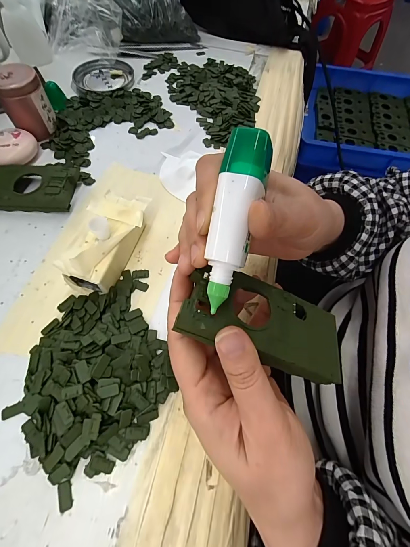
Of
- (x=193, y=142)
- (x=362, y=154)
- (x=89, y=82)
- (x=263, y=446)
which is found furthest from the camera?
(x=362, y=154)

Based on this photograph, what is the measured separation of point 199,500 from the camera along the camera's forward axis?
192mm

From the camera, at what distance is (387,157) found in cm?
60.6

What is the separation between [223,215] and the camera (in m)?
0.145

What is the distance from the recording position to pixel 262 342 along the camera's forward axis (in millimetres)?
165

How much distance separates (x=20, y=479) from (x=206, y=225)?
0.635 feet

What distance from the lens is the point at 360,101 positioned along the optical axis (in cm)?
75.2

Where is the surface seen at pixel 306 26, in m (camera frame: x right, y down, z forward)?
(0.170, -0.416, 0.415)

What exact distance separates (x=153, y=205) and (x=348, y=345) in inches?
9.60

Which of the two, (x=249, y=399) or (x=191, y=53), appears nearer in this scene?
(x=249, y=399)

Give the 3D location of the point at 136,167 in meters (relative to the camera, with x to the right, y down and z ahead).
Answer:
(-0.075, -0.120, 0.303)

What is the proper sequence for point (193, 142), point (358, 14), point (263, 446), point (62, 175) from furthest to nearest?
point (358, 14), point (193, 142), point (62, 175), point (263, 446)

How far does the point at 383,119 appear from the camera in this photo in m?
0.719

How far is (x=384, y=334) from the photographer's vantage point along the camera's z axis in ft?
0.758

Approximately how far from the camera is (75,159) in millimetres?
304

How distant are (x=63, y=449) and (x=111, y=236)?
0.142 meters

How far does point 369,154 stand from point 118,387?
0.691 metres

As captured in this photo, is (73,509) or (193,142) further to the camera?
(193,142)

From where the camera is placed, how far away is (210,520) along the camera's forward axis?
0.620 ft

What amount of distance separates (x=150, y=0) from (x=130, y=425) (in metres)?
0.516

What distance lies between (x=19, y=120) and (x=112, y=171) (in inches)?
4.47

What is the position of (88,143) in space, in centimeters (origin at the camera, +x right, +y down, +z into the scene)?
(-13.3, -15.3, 31.4)

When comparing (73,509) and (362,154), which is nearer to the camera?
(73,509)
